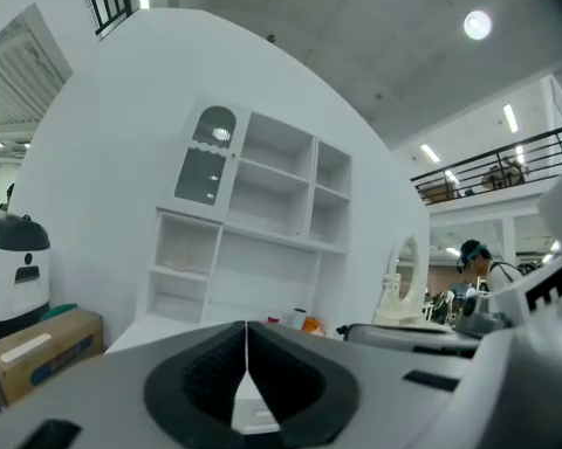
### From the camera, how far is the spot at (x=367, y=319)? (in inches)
Roughly 53.7 in.

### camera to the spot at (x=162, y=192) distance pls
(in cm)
I'd say 62.7 cm.

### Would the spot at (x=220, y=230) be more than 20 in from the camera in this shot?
yes

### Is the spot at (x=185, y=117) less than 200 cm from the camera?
yes

